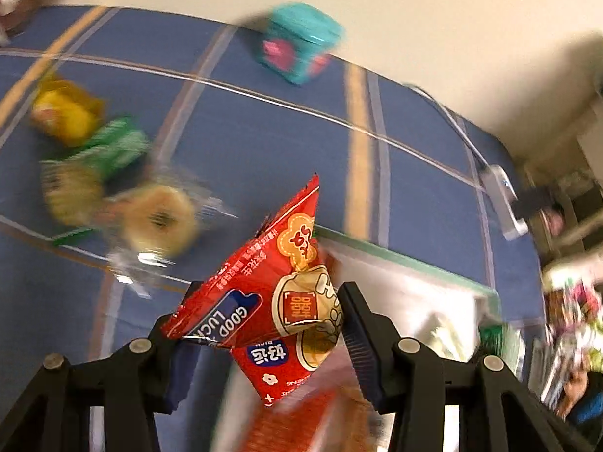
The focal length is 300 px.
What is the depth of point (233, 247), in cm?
25.3
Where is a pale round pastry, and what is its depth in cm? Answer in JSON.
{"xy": [159, 216], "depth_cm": 20.4}
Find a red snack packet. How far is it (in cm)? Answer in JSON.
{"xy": [271, 305], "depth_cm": 8.6}
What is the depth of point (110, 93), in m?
0.284
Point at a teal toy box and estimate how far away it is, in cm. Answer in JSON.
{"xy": [301, 37], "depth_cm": 30.5}
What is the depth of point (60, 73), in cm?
27.9
